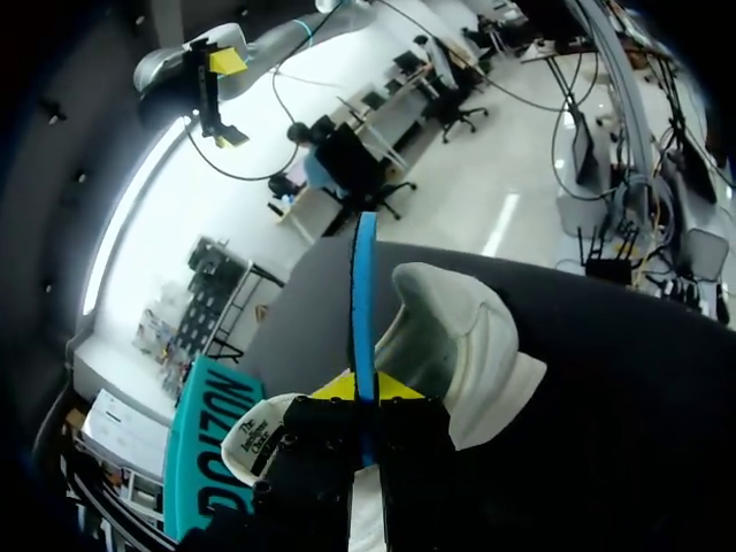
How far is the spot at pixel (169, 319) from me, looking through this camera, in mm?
2061 millimetres.

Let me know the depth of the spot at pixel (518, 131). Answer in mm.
1484 millimetres.

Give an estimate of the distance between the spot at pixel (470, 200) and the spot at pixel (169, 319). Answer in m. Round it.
3.19 metres.

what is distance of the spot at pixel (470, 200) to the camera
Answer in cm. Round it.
152 centimetres.

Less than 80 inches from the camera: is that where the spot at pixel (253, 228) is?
No.

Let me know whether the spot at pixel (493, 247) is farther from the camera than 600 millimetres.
Yes.

